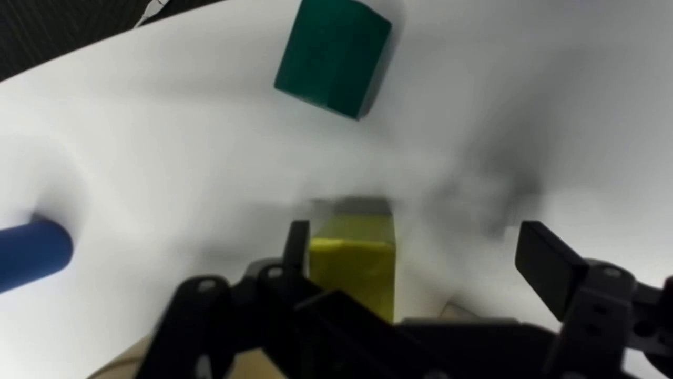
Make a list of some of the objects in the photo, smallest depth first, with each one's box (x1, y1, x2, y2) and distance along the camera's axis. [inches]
1. yellow block: [308, 214, 395, 323], 5.3 in
2. green block: [274, 0, 392, 119], 5.9 in
3. blue cylinder: [0, 220, 73, 293], 7.3 in

